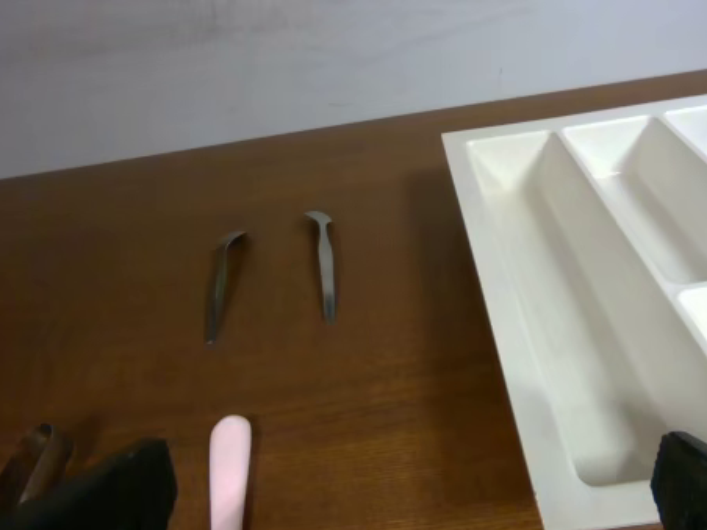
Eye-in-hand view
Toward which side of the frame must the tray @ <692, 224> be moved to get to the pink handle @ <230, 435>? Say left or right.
left
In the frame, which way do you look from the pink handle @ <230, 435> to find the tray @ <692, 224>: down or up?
up
